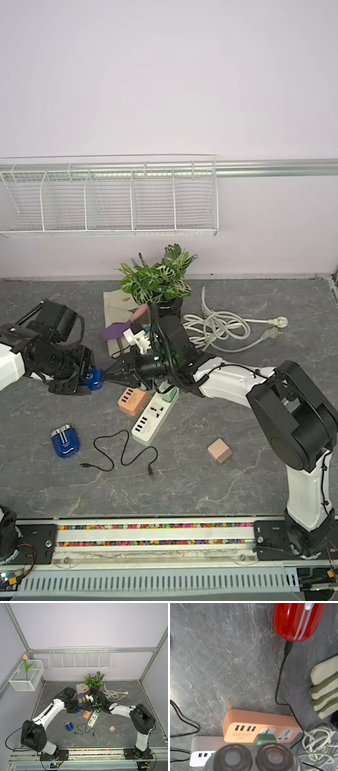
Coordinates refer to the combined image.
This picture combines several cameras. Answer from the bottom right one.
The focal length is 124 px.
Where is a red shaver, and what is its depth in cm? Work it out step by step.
Pixel: (298, 615)
Edge pixels: (272, 618), (321, 618)
Apparent span = 321 − 272 = 49 px
Actual span ≈ 5.2 cm
Distance = focal length × actual span ÷ apparent span = 124 × 5.2 ÷ 49 = 13.2 cm
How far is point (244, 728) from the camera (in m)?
0.211
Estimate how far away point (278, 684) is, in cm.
21.1
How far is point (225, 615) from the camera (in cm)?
13.6
